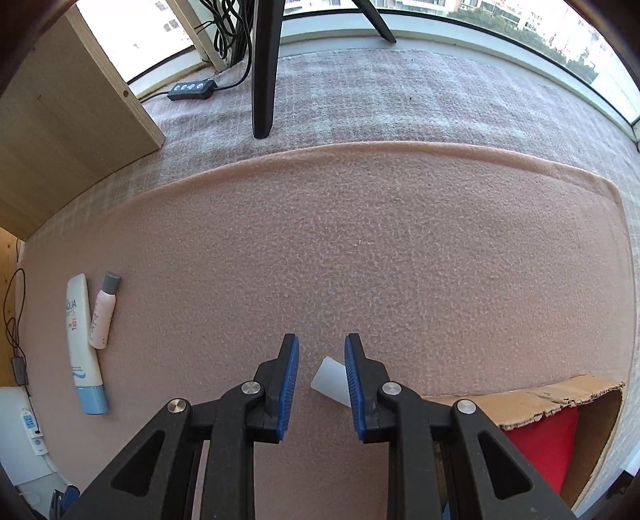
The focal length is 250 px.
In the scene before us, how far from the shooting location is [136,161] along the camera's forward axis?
18.7cm

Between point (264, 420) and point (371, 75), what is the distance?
0.260m

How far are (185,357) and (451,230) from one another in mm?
203

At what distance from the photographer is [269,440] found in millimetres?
65

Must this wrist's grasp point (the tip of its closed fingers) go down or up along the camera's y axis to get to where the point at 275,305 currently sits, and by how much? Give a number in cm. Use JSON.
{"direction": "up", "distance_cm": 2.0}

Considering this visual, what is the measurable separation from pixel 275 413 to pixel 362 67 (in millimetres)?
269

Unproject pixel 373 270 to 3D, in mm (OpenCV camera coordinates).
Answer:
(31, -4, 145)

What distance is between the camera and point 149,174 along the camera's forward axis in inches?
7.10

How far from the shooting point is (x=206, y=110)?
0.180m

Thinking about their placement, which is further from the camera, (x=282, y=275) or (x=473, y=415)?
(x=282, y=275)

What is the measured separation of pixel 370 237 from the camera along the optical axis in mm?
147

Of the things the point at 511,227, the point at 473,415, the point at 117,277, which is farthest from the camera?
the point at 117,277

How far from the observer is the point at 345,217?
150 mm

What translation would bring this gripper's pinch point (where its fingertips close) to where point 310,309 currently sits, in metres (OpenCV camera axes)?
(-0.008, -0.018, 0.017)

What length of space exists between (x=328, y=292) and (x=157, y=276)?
0.441ft

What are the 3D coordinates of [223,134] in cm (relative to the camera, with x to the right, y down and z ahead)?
(-8.5, -12.3, 17.4)

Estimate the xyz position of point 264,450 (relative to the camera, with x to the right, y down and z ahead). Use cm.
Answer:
(-4.0, 12.1, 13.9)

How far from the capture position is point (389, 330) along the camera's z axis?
0.140m

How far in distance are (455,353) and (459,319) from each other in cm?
2.2

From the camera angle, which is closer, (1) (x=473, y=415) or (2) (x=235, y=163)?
(1) (x=473, y=415)

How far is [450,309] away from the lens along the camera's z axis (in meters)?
0.136

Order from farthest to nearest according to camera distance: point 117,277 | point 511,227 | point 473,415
point 117,277
point 511,227
point 473,415

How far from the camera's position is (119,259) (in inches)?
6.75

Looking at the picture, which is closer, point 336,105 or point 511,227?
point 511,227

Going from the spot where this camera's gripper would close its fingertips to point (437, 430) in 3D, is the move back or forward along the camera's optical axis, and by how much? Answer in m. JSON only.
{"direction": "back", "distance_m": 0.066}

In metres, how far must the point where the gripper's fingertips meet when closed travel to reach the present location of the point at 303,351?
0.021

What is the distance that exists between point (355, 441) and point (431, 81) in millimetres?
303
